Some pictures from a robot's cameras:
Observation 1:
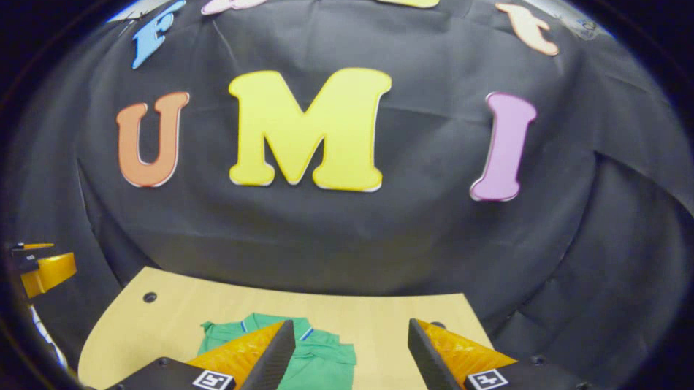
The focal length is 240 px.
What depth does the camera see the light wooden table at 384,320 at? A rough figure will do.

22 inches

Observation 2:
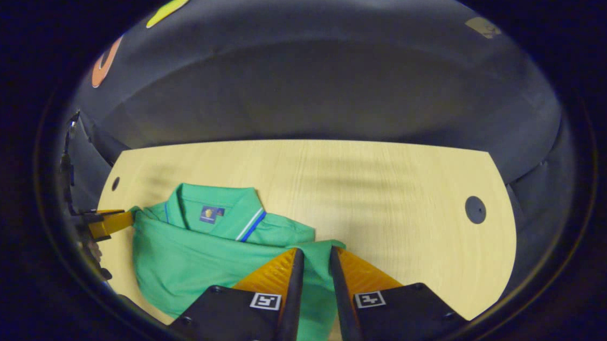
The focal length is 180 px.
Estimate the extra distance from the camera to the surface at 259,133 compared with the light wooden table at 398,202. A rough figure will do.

4 inches

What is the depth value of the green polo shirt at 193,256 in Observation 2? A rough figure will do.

7 inches

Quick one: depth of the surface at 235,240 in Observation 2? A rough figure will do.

7 inches

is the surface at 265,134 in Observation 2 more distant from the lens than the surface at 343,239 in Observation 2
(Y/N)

Y

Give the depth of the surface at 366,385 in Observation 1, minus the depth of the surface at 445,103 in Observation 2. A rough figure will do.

6 inches

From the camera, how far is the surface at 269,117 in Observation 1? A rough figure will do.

19 inches

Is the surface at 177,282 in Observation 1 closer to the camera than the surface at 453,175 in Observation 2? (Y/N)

N

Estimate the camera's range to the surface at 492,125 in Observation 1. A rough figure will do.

19 inches

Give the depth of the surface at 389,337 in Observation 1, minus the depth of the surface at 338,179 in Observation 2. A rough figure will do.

9 inches

